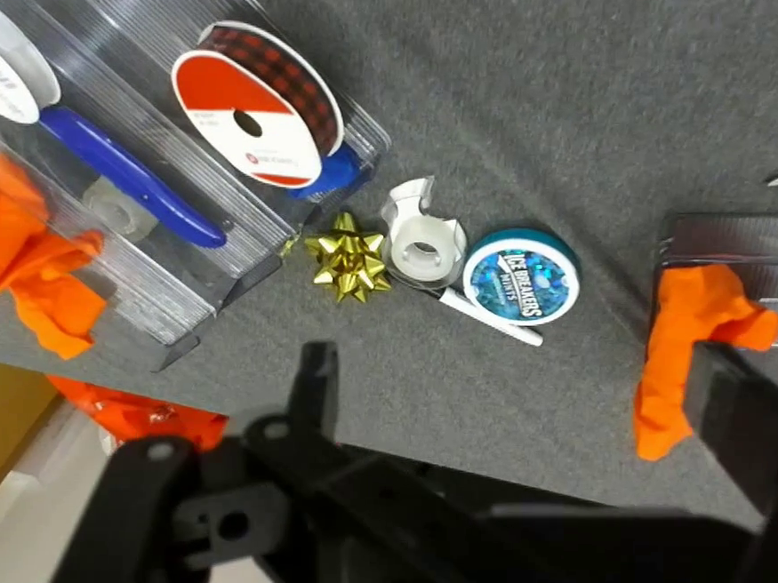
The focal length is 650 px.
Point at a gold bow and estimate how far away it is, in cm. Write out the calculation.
Position in the image: (347, 256)
Opposite edges: (338, 214), (359, 302)
Span in the image = sqrt((359 - 338)^2 + (302 - 214)^2) = 90 px
Physical span: about 6.9 cm
Distance = focal length * physical span / span in the image = 650 * 6.9 / 90 = 49.8 cm
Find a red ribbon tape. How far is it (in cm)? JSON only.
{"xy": [260, 102], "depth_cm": 35.4}
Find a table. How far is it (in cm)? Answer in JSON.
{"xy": [517, 69], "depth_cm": 35.6}
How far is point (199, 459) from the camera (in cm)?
11.1
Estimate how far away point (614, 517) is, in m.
0.10
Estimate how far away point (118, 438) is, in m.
1.74
